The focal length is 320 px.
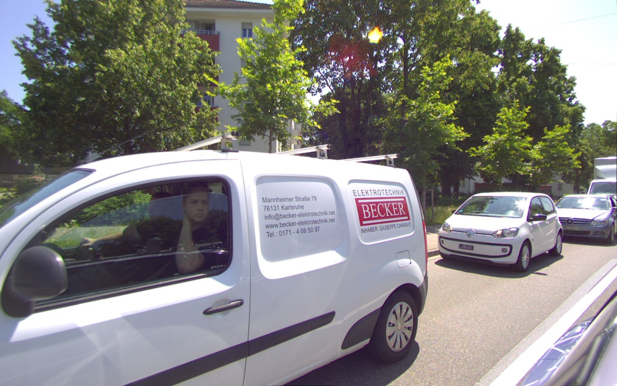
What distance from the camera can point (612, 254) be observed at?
7.51m

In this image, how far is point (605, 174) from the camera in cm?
1664

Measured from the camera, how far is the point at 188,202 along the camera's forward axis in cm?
189

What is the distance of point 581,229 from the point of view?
9.38 m

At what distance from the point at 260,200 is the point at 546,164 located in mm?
28028

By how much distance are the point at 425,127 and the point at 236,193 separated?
12.0 m

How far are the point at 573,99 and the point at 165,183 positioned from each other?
4588 centimetres

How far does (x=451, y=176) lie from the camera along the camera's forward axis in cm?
2862

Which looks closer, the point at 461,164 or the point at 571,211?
the point at 571,211

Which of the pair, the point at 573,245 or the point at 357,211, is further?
the point at 573,245

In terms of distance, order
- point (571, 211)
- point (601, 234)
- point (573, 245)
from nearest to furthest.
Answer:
point (573, 245) → point (601, 234) → point (571, 211)

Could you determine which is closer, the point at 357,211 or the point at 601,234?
the point at 357,211

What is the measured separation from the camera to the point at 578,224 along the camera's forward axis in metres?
9.55

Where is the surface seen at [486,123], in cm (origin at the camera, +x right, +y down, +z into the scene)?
(1342, -469, 2352)

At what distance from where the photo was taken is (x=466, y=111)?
24.5 metres

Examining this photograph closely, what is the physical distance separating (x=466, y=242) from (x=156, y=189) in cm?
626

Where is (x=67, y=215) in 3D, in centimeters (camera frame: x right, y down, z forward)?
(-118, 13, 158)

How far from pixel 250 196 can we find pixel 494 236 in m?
5.62

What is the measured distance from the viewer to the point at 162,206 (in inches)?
66.8

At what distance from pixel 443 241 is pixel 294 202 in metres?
5.55

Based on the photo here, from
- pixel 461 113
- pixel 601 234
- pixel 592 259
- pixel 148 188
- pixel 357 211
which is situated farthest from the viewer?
pixel 461 113

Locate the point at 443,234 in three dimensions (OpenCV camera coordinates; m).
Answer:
(2.95, 0.93, 6.76)

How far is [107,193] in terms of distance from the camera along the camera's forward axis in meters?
1.54
